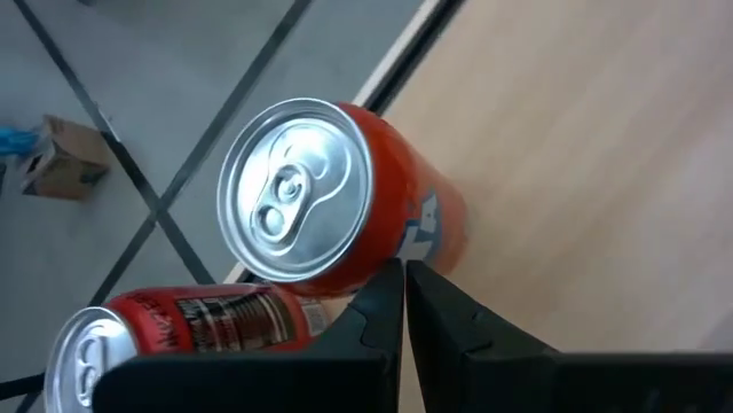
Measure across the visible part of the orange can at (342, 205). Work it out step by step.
Physical size ~ 5.6 cm
Edges: (342, 103), (342, 295)
Size in pixels = 295 - 103 = 192 px
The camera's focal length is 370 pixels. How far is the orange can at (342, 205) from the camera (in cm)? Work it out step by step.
Depth = focal length * physical size / size in pixels = 370 * 5.6 / 192 = 10.8 cm
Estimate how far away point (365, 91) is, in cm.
28.2
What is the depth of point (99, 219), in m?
1.80
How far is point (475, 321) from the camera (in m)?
0.07
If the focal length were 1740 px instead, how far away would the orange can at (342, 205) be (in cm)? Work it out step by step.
Depth = focal length * physical size / size in pixels = 1740 * 5.6 / 192 = 50.8 cm
